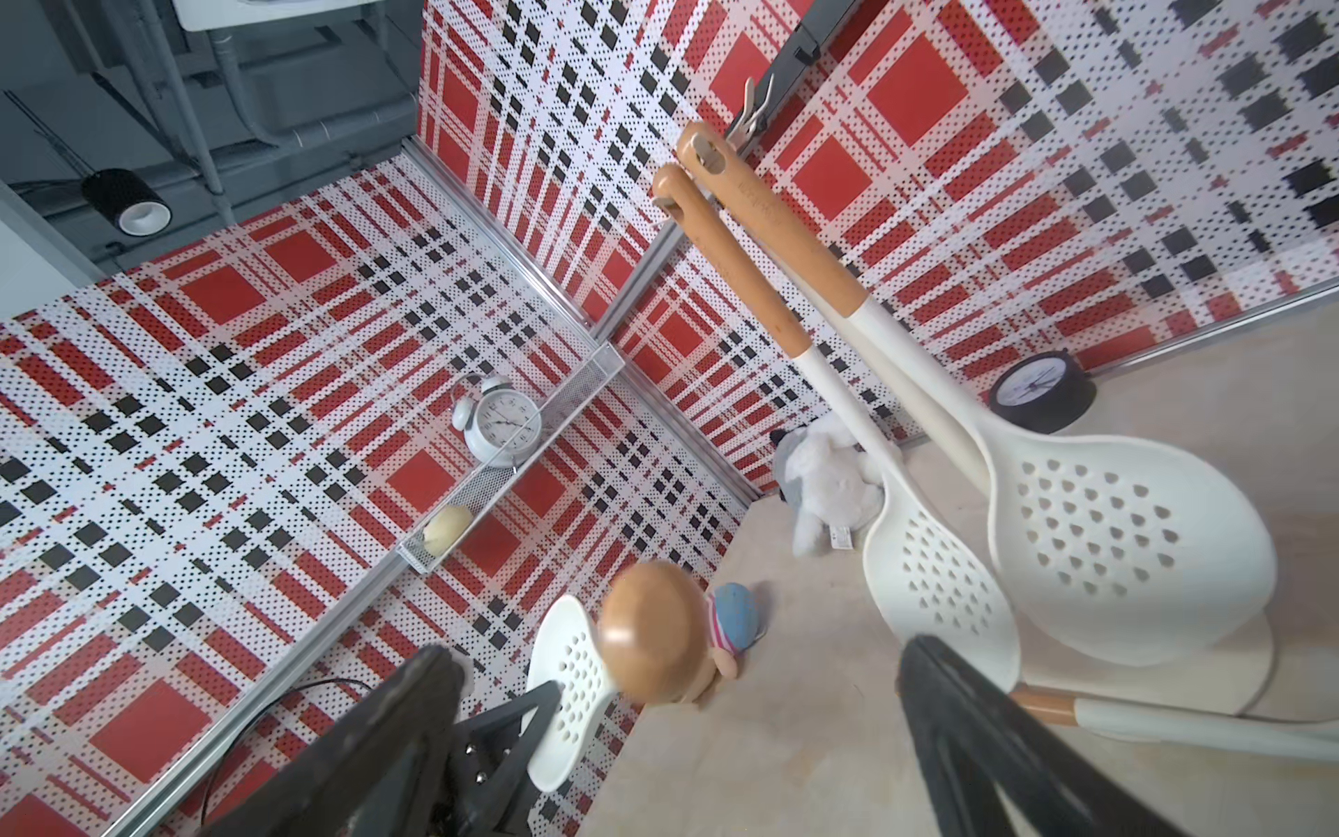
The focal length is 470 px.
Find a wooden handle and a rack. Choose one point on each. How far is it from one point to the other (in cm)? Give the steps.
Wooden handle: pixel (690, 210), depth ~ 25.6 cm
Rack: pixel (490, 480), depth ~ 72.6 cm
Difference in the image plane ~ 35.6 cm
Depth difference = 72.6 - 25.6 = 47.0 cm
Total distance = sqrt(difference in the image plane**2 + depth difference**2) = sqrt(35.6**2 + 47.0**2) = 59.0 cm
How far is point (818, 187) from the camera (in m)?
0.58
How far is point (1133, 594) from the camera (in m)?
0.24
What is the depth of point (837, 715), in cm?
45.3
